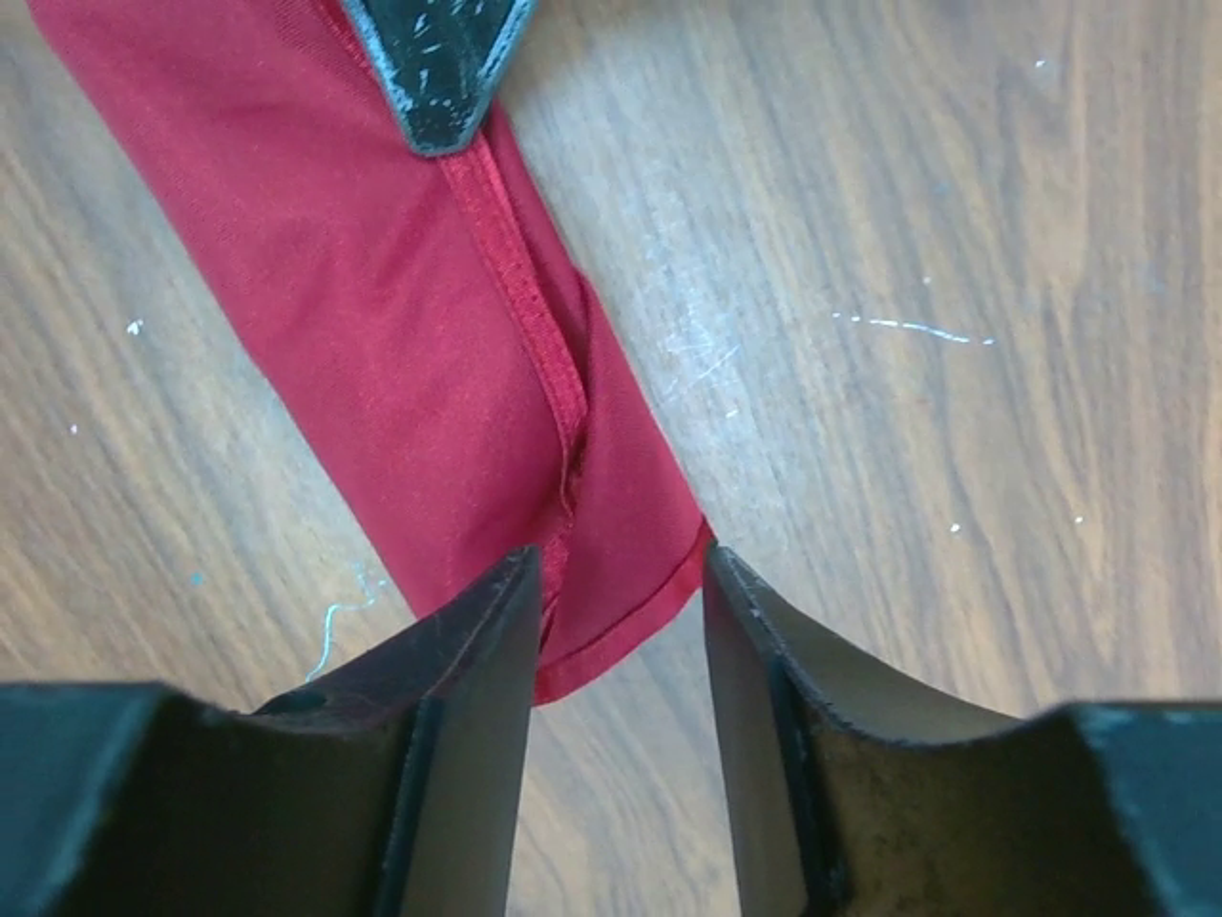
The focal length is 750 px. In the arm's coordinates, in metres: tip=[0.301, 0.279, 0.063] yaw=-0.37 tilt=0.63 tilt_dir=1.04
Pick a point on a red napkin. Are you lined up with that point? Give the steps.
Red napkin: at (405, 295)
Where the gripper would land, going straight down: (606, 517)
Error right in the picture ~ -0.043 m
Error up in the picture ~ 0.051 m
Picture right, in the arm's axes = (cos(yaw), sin(yaw)) = (cos(-0.37), sin(-0.37)) = (0.932, -0.362)
Picture up, in the arm's axes = (-sin(yaw), cos(yaw)) = (0.362, 0.932)
Move = error right * picture right + error up * picture up = -0.043 * (0.932, -0.362) + 0.051 * (0.362, 0.932) = (-0.022, 0.063) m
Goal = tip + move = (0.301, 0.279) + (-0.022, 0.063) = (0.279, 0.342) m
Length of the move = sqrt((-0.022)**2 + 0.063**2) = 0.067 m
Lined up (within 0.02 m)? 0.067 >= 0.02, so no
